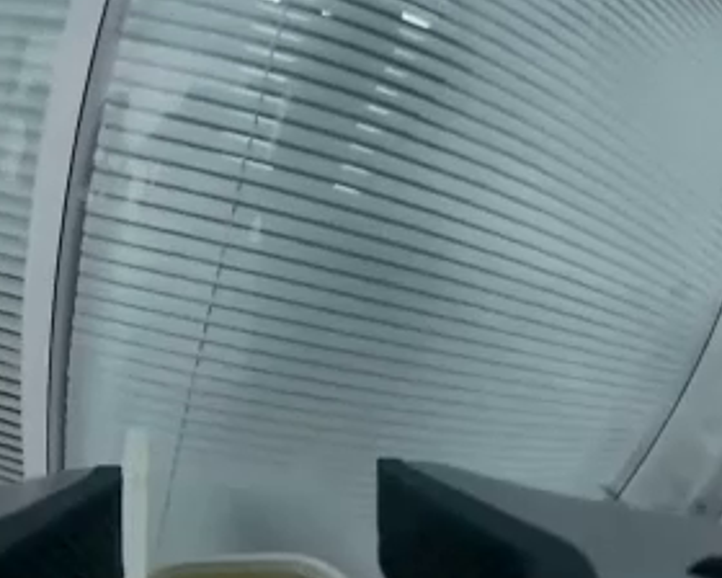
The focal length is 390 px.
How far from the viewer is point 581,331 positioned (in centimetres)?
52.1

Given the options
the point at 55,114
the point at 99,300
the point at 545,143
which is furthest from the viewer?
the point at 545,143

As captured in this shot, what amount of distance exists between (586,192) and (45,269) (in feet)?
1.827

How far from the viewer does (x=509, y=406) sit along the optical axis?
524mm

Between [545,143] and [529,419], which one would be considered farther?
[529,419]

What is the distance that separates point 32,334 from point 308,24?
1.203 ft

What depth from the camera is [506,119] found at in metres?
0.370

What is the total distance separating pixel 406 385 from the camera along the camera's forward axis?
0.453m

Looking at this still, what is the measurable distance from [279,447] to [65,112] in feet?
1.302

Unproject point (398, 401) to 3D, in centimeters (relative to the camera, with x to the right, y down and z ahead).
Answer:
(4.6, 13.1, 45.8)

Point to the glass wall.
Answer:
(408, 91)

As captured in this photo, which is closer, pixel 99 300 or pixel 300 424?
pixel 99 300

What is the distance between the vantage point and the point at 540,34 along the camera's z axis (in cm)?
34.8

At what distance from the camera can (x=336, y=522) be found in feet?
1.652

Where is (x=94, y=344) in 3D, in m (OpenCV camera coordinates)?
(-0.242, 0.053, 0.299)

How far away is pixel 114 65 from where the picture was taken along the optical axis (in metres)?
0.230

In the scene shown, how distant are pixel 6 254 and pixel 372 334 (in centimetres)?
36.5

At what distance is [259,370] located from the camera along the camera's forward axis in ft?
1.230
